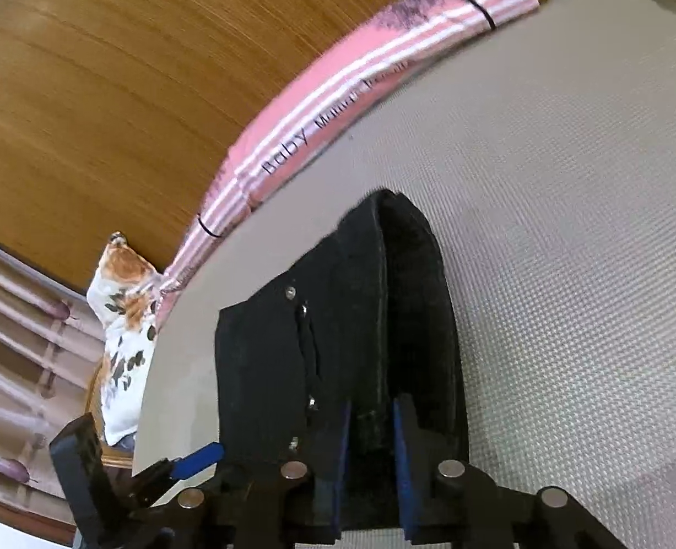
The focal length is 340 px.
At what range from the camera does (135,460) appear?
59.7 centimetres

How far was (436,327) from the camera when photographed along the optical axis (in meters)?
0.15

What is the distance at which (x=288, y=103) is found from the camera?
0.47m

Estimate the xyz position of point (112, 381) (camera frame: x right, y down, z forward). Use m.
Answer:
(-0.732, 0.309, 0.874)

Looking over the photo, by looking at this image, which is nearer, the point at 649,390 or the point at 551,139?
the point at 649,390

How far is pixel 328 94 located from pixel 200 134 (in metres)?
0.38

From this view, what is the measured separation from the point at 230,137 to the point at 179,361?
0.47 m

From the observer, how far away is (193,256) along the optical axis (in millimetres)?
685

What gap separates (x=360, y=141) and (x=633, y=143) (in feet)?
1.08

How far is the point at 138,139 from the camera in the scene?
2.143 ft

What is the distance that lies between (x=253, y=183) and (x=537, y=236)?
46.3cm

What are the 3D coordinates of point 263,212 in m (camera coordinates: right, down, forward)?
(-0.125, -0.104, 0.554)

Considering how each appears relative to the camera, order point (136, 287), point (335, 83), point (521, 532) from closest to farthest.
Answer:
1. point (521, 532)
2. point (335, 83)
3. point (136, 287)

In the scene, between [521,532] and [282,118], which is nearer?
[521,532]

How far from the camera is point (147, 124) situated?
0.63 meters

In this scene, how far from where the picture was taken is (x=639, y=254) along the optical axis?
121mm

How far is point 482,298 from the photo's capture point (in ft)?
0.61
